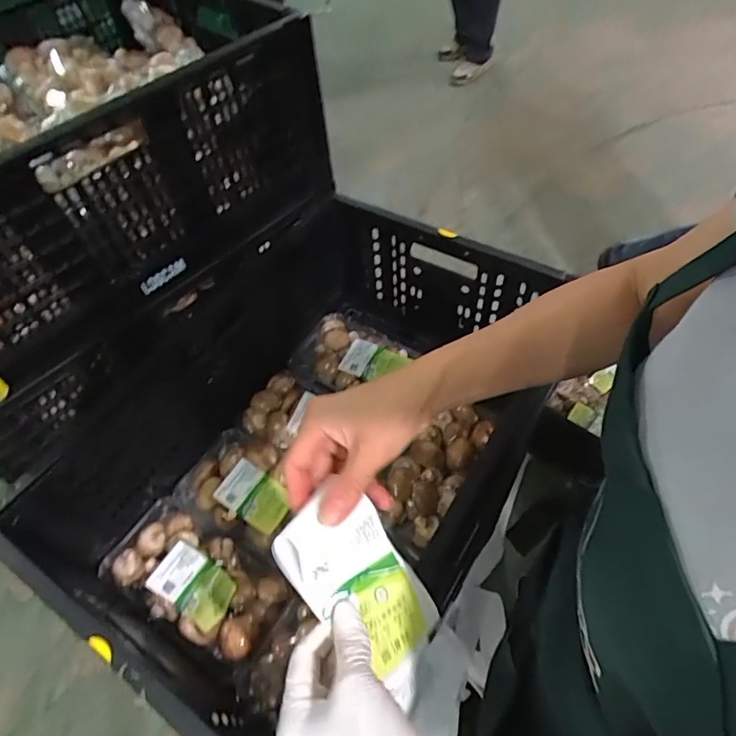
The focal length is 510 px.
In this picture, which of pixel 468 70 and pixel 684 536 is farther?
pixel 468 70

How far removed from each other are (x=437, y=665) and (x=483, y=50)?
243.2cm

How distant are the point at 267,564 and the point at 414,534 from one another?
183 mm

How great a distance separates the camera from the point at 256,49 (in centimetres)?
56.2

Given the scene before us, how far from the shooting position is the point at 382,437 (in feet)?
1.065

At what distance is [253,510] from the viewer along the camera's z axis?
0.639m

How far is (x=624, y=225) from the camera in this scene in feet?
6.214

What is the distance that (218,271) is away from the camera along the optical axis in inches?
27.66

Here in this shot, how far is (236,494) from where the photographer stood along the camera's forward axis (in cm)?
65.3

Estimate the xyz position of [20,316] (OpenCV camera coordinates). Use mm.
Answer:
(-372, -55, 544)

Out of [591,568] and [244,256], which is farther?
[244,256]

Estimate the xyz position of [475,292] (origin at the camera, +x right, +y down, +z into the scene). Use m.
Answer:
(0.147, -0.104, 0.699)

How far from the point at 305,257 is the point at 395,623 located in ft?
1.784

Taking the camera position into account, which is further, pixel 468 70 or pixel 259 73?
pixel 468 70

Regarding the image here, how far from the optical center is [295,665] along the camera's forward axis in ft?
0.965

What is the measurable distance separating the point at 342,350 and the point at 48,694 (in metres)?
0.973

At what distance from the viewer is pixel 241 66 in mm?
553

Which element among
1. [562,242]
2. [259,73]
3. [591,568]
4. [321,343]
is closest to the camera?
[591,568]

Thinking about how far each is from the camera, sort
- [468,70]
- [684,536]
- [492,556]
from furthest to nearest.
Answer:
1. [468,70]
2. [492,556]
3. [684,536]

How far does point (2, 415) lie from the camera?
0.571m

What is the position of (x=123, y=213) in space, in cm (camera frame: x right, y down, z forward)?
(-27.4, -17.4, 57.2)

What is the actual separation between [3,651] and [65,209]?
1.061 m

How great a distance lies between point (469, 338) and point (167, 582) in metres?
0.452
